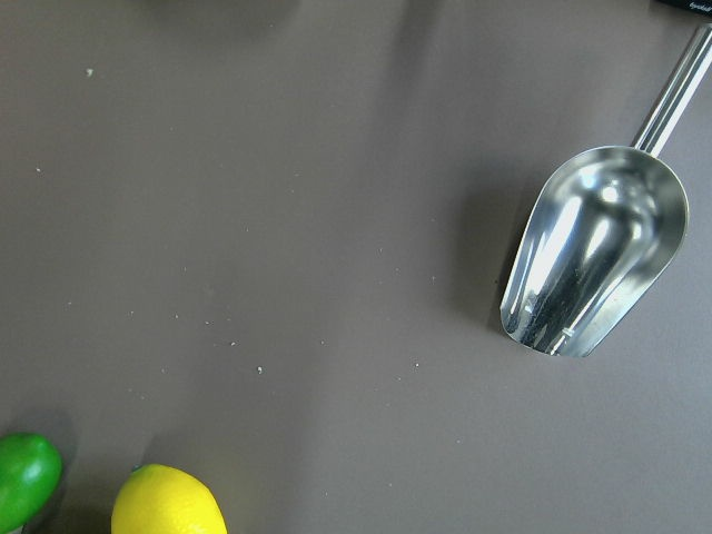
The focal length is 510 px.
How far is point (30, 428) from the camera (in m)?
0.374
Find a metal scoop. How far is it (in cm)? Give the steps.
Location: (590, 250)
Edge pixels: (579, 153), (682, 242)
Apparent size = √((682 - 579)² + (242 - 153)²) = 136 px
True size ≈ 8.9 cm
Depth = focal length × true size / apparent size = 510 × 8.9 / 136 = 33.4 cm
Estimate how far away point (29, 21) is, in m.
0.389
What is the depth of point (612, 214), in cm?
35.8
